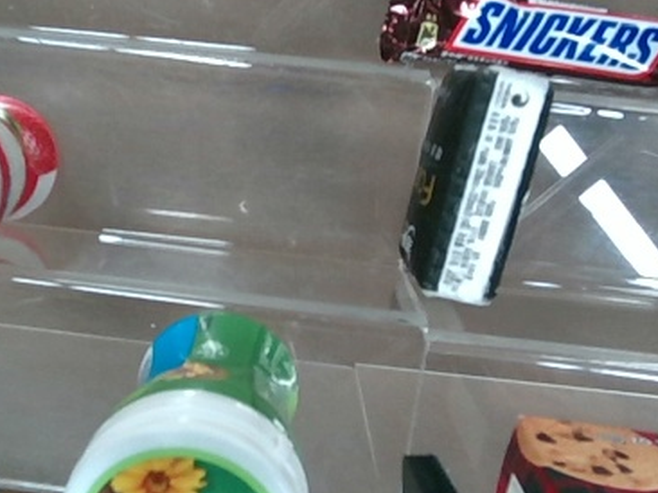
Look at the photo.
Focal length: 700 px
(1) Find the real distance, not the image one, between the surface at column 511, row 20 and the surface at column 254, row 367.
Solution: That's roughly 20.0 cm.
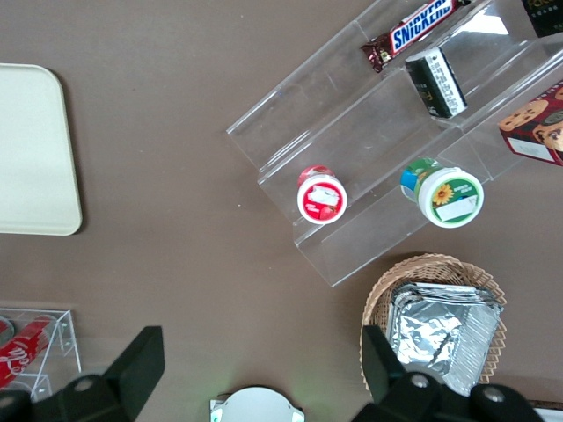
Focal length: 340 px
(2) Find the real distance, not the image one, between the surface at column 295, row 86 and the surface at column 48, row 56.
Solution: That's roughly 36.2 cm.
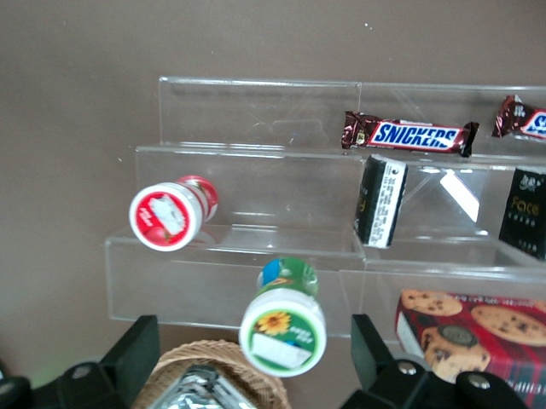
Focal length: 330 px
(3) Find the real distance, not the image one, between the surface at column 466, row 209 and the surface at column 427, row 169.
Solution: That's roughly 7.0 cm.
